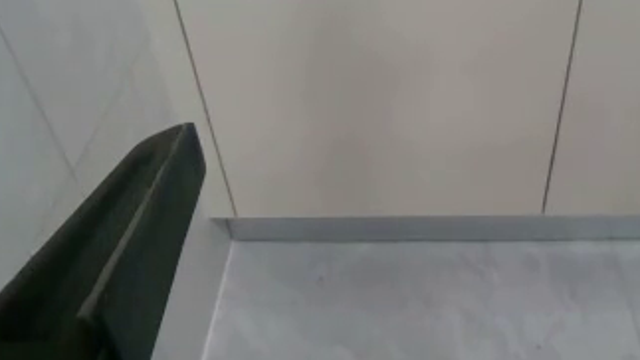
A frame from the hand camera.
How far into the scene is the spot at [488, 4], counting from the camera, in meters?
About 0.582 m
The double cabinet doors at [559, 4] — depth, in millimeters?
About 575 mm
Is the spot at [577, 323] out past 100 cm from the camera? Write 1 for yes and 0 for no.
0
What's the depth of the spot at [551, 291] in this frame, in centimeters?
About 84.0 cm
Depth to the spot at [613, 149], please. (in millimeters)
About 680 mm
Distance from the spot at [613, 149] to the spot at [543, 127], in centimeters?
About 8.7 cm
